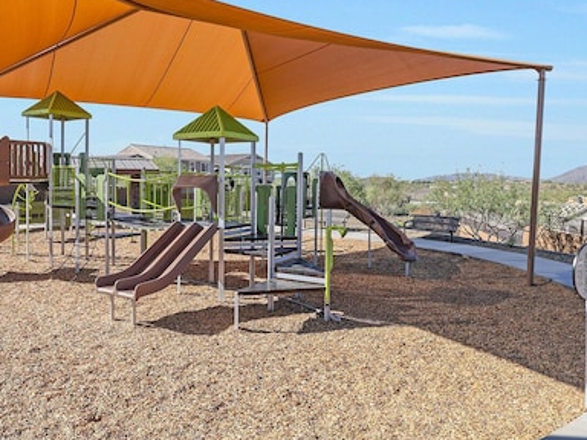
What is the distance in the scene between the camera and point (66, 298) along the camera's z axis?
8816mm

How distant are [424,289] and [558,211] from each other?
27590mm

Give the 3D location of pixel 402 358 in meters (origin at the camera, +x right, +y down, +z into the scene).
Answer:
(1.14, 1.43, 6.19)

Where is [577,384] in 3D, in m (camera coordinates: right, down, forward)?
(2.61, 1.51, 5.55)

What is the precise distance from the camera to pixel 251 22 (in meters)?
6.88

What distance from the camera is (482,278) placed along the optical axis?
36.3 feet

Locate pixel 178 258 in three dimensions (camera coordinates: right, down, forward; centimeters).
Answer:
(-167, 55, 831)

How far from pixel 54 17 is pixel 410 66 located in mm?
6413

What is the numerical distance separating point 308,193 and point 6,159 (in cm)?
605

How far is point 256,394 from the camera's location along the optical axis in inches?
202

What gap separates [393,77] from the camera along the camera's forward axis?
12.1 metres

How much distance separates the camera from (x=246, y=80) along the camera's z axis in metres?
15.0

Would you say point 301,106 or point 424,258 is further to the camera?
point 301,106

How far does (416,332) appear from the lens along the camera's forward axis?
7.21 meters

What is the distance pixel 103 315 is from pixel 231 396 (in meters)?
3.50

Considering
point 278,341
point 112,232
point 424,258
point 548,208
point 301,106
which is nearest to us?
point 278,341

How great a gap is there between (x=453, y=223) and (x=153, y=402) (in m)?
13.7

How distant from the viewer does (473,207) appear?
100ft

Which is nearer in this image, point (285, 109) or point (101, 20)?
point (101, 20)

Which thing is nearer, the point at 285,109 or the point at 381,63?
the point at 381,63

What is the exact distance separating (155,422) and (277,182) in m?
6.13

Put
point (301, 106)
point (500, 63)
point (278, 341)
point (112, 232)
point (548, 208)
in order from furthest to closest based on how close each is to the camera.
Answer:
point (548, 208)
point (301, 106)
point (112, 232)
point (500, 63)
point (278, 341)

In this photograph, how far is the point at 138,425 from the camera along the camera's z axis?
14.7 feet
